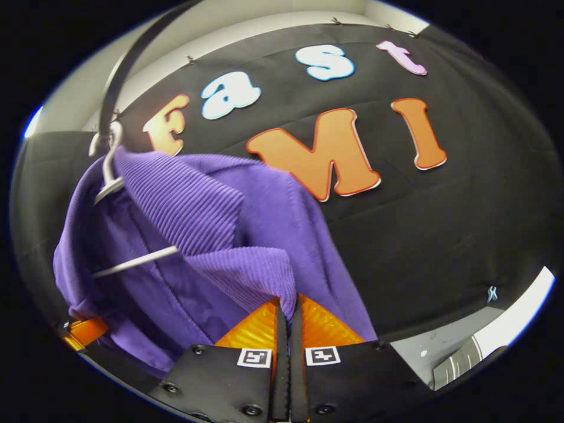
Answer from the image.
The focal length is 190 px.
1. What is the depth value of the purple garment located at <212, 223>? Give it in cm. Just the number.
12.0
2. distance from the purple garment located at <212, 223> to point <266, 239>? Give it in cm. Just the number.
5.4
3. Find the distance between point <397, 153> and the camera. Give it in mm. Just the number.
536
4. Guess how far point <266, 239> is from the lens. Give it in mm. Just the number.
160
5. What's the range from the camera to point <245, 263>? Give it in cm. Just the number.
11.5
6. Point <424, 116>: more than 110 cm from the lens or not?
no
